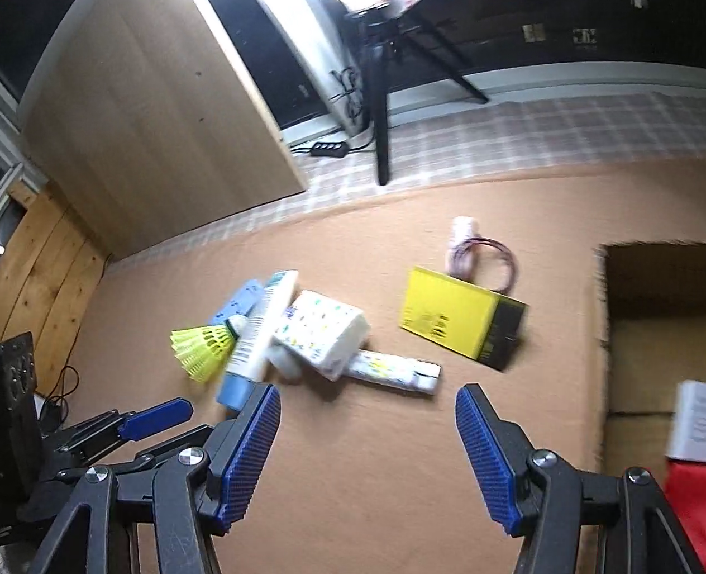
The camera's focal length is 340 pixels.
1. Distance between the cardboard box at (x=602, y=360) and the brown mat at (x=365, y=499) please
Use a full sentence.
From the cardboard box at (x=602, y=360) to the brown mat at (x=365, y=499) it is 178 mm.
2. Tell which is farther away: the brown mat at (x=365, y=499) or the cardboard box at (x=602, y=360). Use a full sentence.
Looking at the brown mat at (x=365, y=499) and the cardboard box at (x=602, y=360), the one further back is the brown mat.
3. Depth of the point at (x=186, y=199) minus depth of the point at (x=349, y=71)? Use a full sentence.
The extra depth of the point at (x=186, y=199) over the point at (x=349, y=71) is 119 mm.
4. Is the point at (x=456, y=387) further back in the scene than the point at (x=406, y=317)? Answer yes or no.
No.
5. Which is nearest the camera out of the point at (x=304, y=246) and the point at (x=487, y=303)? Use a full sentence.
Measured from the camera, the closer of the point at (x=304, y=246) and the point at (x=487, y=303) is the point at (x=487, y=303).
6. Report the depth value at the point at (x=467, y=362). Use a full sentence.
The z-distance from the camera to the point at (x=467, y=362) is 232 mm.
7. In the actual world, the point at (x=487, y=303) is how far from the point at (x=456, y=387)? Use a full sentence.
In the real scene, the point at (x=487, y=303) and the point at (x=456, y=387) are separated by 63 mm, point to point.
